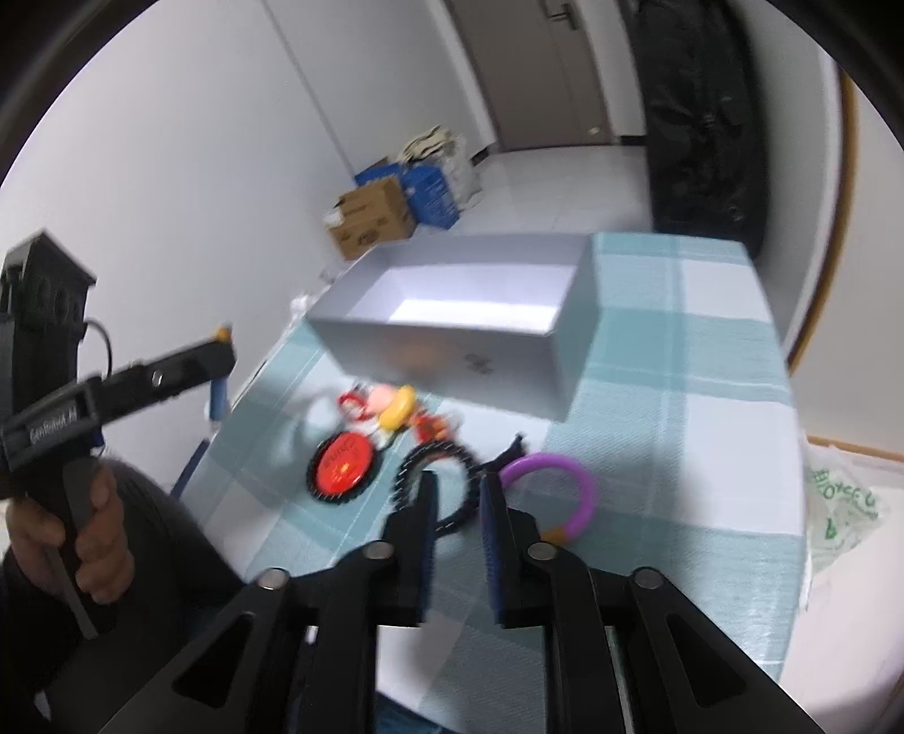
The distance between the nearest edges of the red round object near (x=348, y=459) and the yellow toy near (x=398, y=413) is 0.012 metres.
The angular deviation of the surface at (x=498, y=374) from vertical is 0 deg.
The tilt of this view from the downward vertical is 48 deg.
